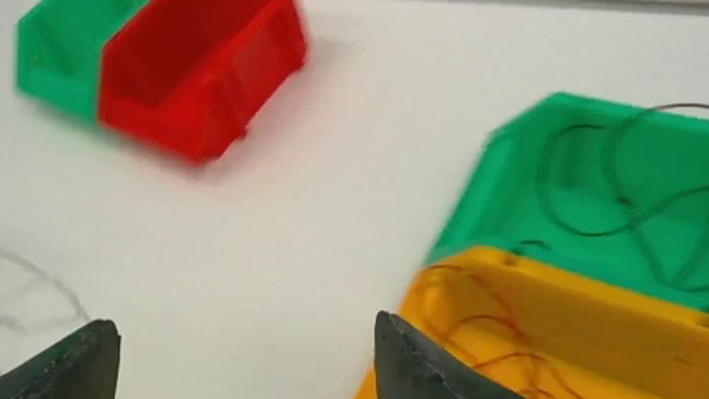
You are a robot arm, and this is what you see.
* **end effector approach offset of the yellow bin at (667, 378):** 3.0in
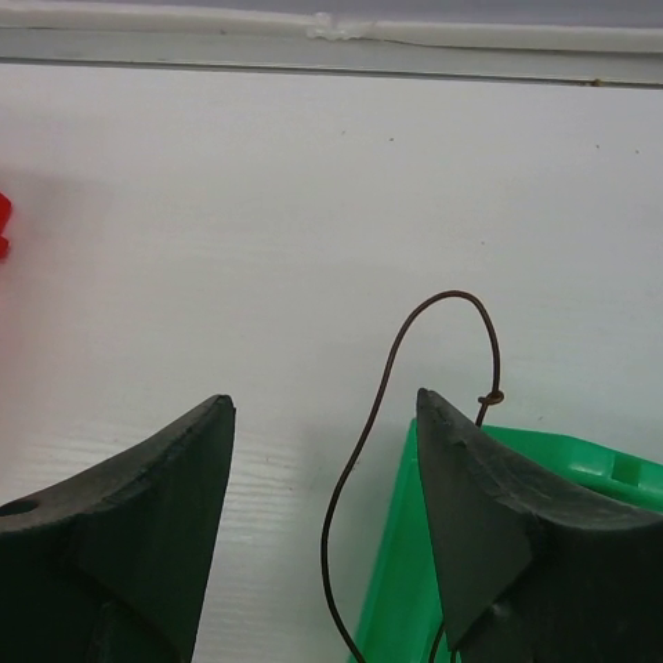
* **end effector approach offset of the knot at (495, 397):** 1.8in
